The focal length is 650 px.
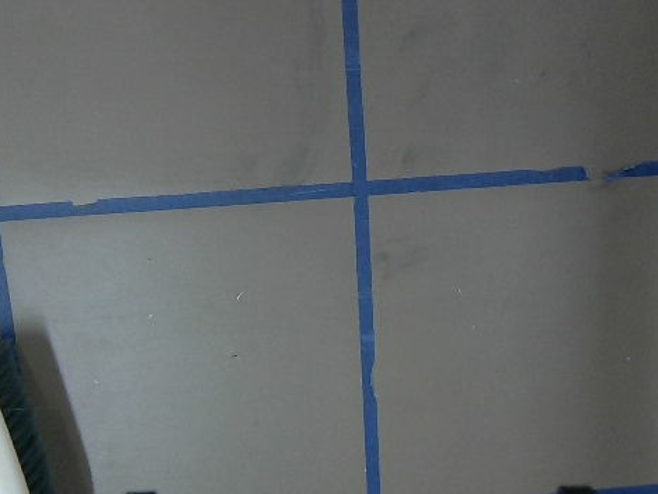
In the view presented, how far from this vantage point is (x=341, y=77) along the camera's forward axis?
0.43 m

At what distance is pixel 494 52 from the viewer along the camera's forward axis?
0.43 metres

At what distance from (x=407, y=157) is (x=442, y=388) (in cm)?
16.6

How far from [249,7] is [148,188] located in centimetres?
13.4

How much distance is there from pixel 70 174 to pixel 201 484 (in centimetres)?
23.7

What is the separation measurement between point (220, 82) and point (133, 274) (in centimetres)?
14.1

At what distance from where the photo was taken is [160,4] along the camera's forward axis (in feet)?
1.35

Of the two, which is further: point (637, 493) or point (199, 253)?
point (637, 493)

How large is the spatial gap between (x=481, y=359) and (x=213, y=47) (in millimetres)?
282

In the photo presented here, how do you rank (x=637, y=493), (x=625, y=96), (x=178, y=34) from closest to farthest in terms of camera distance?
1. (x=178, y=34)
2. (x=625, y=96)
3. (x=637, y=493)

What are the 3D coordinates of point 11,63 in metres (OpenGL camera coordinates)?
(-0.202, 0.117, -0.410)

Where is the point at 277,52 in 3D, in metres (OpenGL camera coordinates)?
(-0.034, 0.126, -0.423)

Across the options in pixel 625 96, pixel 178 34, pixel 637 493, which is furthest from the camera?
pixel 637 493

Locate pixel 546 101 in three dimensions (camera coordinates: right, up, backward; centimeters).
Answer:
(14.5, 9.7, -44.0)

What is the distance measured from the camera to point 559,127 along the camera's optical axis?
1.455ft

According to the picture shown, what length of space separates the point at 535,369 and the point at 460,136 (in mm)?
176

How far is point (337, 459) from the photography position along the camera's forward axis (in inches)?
18.45

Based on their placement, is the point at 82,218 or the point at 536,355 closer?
the point at 82,218

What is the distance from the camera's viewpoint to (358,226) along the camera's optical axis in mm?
444

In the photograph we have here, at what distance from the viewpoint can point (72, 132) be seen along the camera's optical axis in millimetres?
420

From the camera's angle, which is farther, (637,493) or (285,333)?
(637,493)

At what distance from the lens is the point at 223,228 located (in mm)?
437

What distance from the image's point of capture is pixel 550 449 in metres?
0.48
